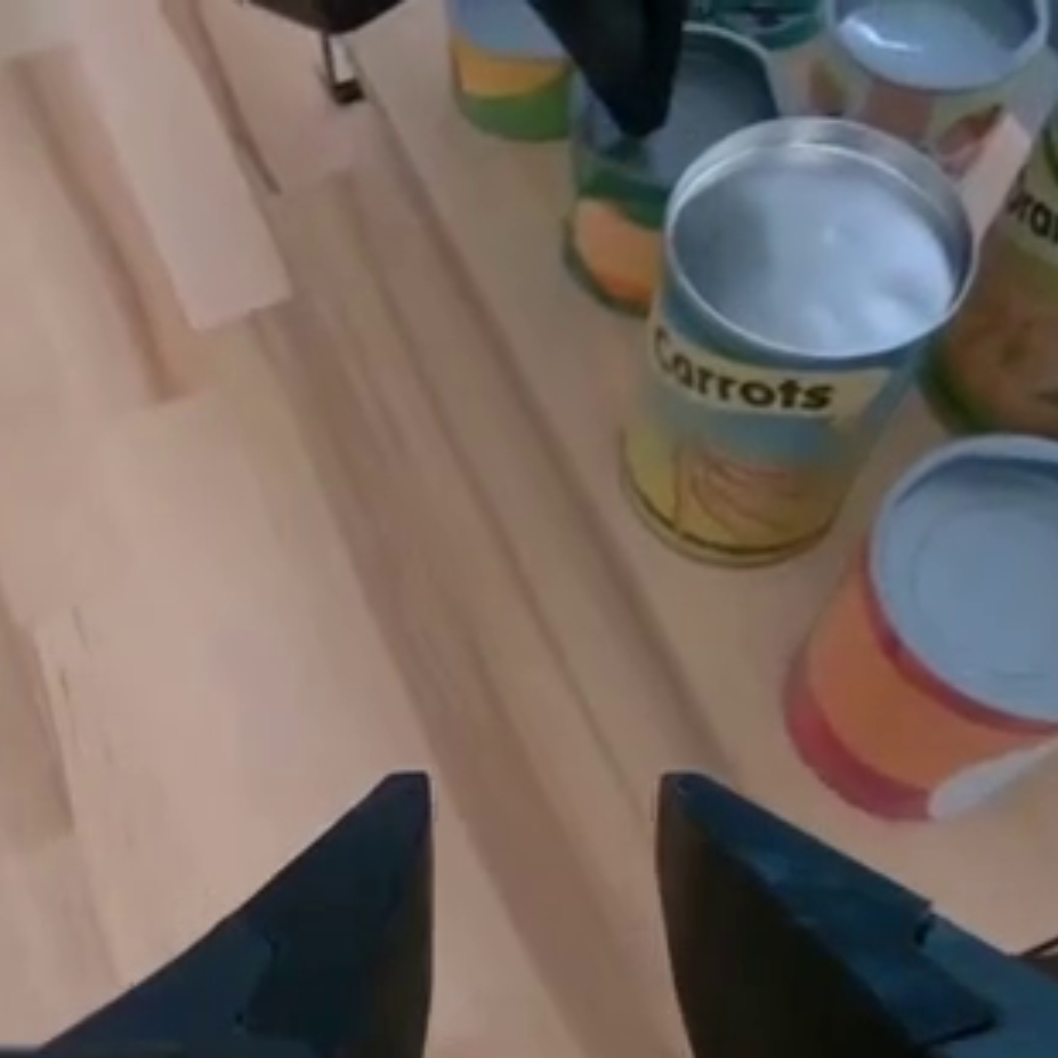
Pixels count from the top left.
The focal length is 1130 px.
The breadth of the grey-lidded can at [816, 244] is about 6.1 centimetres.
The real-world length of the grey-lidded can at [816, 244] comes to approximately 11.4 centimetres.
